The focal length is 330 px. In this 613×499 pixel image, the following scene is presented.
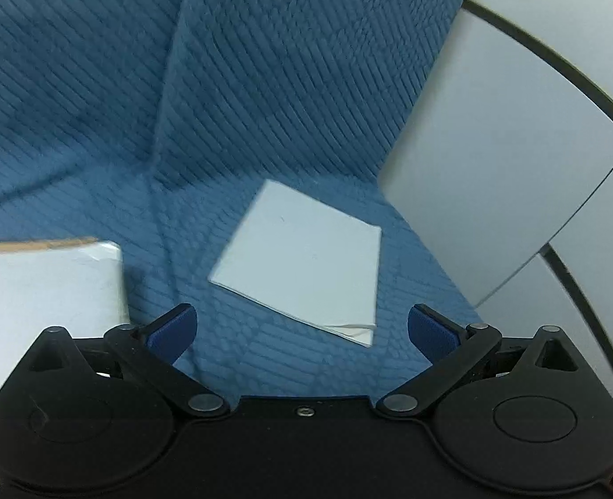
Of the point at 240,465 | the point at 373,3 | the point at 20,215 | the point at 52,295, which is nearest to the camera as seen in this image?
the point at 240,465

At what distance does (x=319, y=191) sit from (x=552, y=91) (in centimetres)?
39.1

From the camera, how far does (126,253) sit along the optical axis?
0.282 m

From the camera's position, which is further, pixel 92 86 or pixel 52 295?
pixel 92 86

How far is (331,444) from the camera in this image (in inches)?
2.00

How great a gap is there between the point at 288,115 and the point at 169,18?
7.30 inches

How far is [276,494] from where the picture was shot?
0.131 feet

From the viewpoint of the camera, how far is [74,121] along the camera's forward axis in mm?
285

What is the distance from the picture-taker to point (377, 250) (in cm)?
42.4

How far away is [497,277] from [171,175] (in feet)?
1.656

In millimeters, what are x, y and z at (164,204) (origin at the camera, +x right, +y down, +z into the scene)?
(-156, -48, 341)

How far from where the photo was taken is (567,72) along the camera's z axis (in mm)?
313

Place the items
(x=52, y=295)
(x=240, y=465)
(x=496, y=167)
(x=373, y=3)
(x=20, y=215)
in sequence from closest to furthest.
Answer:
1. (x=240, y=465)
2. (x=52, y=295)
3. (x=20, y=215)
4. (x=373, y=3)
5. (x=496, y=167)

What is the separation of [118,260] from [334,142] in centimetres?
32.7

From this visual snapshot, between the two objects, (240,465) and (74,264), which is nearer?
(240,465)

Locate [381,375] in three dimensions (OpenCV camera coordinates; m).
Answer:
(0.073, 0.123, 0.301)

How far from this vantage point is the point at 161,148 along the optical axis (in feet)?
1.037

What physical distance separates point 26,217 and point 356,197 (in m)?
0.439

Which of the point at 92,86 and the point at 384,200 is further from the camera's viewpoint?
the point at 384,200

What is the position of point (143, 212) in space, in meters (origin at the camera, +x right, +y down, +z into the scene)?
(-0.173, -0.038, 0.322)

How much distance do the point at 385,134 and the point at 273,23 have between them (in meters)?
0.249

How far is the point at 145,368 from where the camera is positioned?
7.1 cm

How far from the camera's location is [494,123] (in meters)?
0.436
